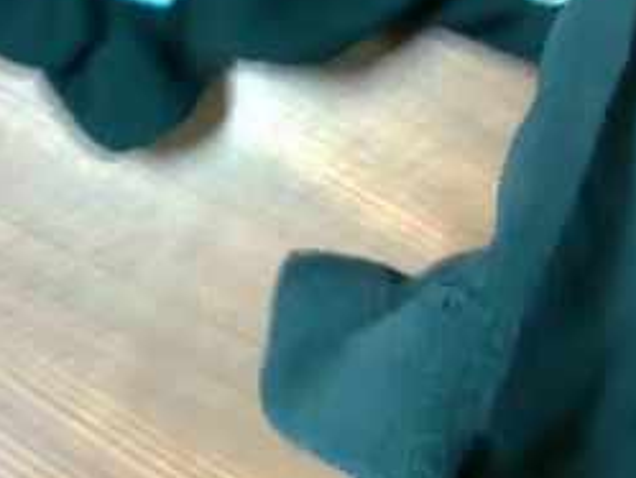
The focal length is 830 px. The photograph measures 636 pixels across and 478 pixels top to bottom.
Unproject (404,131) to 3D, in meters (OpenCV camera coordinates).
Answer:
(0.033, -0.040, 0.305)

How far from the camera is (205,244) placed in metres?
0.331

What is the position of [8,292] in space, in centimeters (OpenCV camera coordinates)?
(-12.0, 2.0, 35.3)

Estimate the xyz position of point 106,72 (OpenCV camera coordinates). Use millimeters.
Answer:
(-69, -56, 286)

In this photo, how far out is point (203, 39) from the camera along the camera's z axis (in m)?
0.274

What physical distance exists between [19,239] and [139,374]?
71 mm

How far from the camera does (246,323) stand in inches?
13.22

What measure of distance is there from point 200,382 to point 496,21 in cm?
18.3

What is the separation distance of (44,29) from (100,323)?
0.407 feet

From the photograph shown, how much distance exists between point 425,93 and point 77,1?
4.73 inches

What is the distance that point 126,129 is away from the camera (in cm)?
29.5

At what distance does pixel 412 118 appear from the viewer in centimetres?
30.3

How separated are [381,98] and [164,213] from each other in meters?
0.096

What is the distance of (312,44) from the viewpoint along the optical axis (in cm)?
26.7

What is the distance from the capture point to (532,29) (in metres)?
0.273

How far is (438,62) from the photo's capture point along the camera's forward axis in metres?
0.296

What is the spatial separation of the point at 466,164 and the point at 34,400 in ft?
0.660

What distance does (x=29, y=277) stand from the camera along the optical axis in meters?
0.350
